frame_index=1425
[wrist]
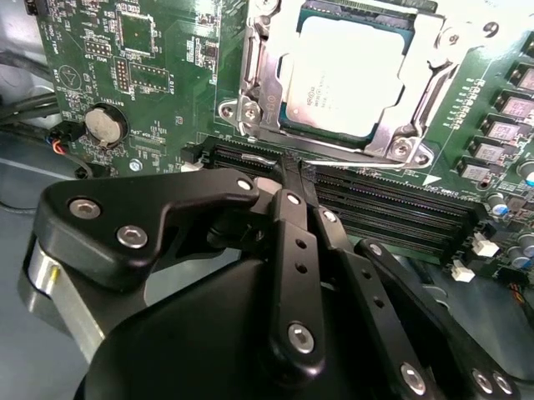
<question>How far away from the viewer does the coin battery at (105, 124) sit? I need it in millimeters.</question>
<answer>~173 millimeters.</answer>
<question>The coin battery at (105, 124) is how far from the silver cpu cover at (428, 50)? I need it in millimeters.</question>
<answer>~154 millimeters.</answer>
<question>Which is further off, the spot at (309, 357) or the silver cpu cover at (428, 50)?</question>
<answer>The silver cpu cover at (428, 50).</answer>
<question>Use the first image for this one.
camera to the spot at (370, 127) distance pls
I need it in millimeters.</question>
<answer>~142 millimeters.</answer>
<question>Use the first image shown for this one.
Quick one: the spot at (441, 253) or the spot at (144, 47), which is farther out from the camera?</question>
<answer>The spot at (441, 253).</answer>
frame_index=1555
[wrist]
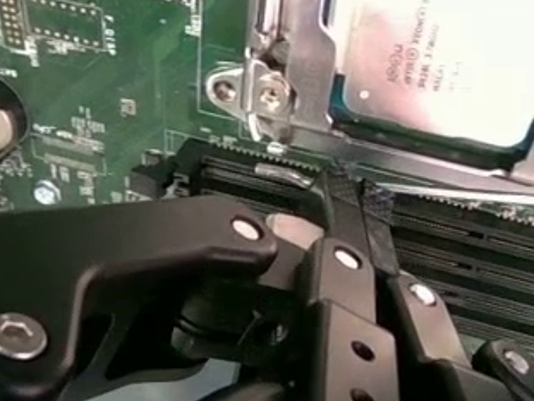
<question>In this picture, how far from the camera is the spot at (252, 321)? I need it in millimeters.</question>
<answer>~111 millimeters.</answer>
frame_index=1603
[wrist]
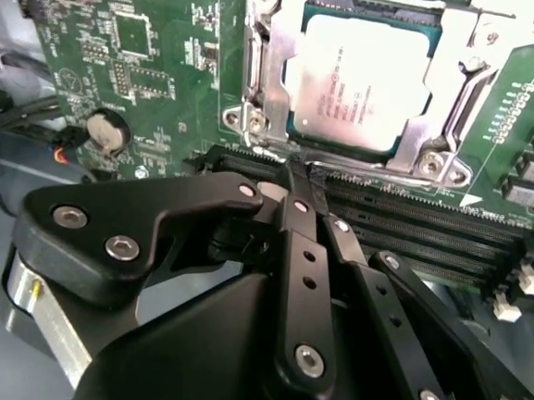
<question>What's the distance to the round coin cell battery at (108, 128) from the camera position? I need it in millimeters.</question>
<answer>~179 millimeters.</answer>
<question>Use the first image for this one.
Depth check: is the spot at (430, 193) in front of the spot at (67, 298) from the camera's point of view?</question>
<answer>No.</answer>
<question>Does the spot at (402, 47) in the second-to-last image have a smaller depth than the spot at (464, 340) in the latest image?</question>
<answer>No.</answer>
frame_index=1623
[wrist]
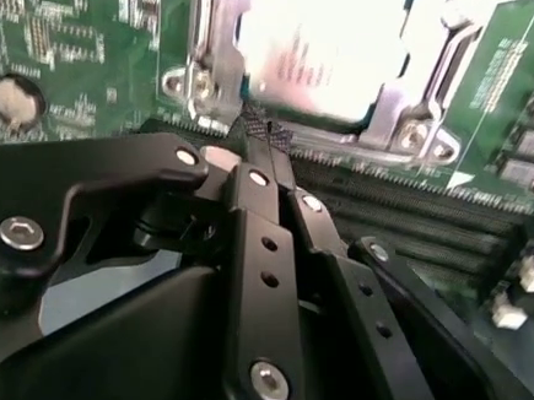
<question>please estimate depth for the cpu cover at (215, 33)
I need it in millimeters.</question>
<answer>~149 millimeters.</answer>
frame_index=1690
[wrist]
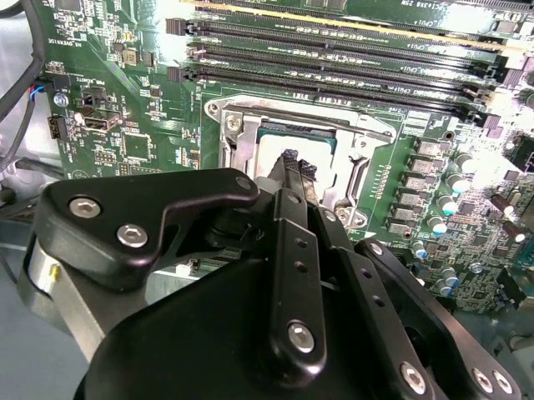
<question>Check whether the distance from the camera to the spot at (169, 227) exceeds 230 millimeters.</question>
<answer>No.</answer>
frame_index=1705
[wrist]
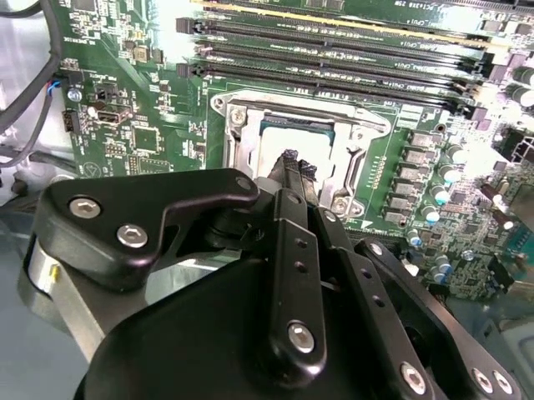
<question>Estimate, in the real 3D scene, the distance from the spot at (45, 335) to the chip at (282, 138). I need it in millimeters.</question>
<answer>~177 millimeters.</answer>
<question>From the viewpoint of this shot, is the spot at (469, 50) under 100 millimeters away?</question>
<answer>No.</answer>
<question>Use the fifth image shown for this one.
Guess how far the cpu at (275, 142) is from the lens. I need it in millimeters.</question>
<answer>~177 millimeters.</answer>
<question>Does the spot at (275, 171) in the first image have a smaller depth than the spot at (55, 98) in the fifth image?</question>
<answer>Yes.</answer>
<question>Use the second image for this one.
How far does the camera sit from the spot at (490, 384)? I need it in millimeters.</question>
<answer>~99 millimeters.</answer>
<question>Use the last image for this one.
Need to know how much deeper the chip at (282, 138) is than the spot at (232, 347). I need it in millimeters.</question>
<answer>~126 millimeters.</answer>
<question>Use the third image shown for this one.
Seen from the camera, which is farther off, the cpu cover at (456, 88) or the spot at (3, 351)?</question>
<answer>The spot at (3, 351).</answer>
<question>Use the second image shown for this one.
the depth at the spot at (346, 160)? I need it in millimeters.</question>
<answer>~161 millimeters.</answer>
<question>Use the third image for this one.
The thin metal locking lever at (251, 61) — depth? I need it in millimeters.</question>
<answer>~134 millimeters.</answer>
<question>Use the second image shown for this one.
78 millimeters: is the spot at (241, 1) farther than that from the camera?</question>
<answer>Yes.</answer>
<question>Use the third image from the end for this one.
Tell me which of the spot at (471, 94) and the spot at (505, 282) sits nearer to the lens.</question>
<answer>The spot at (471, 94).</answer>
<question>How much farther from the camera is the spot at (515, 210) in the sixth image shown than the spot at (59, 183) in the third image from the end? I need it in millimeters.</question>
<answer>115 millimeters.</answer>
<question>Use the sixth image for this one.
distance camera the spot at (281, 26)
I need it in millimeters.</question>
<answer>~165 millimeters.</answer>
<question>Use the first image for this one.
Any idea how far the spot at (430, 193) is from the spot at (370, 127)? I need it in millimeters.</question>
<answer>~50 millimeters.</answer>
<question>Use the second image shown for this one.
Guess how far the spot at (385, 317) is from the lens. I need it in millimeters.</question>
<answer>~120 millimeters.</answer>
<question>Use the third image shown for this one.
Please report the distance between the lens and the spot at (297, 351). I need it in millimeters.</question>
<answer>~63 millimeters.</answer>
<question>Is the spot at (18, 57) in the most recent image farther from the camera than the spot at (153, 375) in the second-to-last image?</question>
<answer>Yes.</answer>
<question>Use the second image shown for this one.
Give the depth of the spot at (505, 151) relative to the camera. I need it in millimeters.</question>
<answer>~144 millimeters.</answer>
